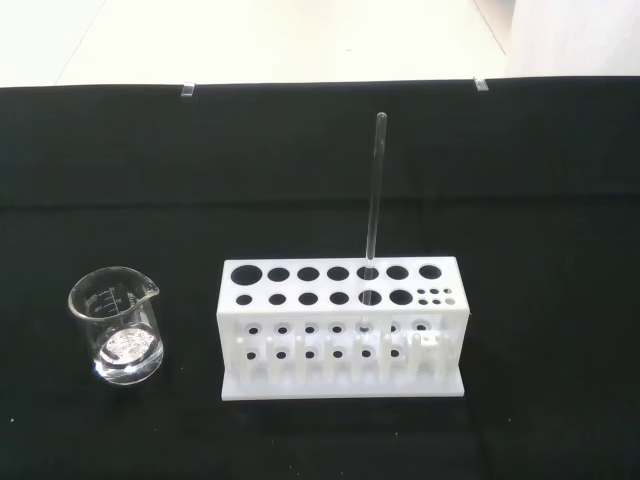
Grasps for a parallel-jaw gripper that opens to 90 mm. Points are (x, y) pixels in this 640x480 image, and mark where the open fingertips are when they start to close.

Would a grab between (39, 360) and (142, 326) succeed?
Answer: No

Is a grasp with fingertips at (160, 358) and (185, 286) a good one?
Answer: No

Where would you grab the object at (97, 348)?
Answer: [[69, 329], [166, 296]]

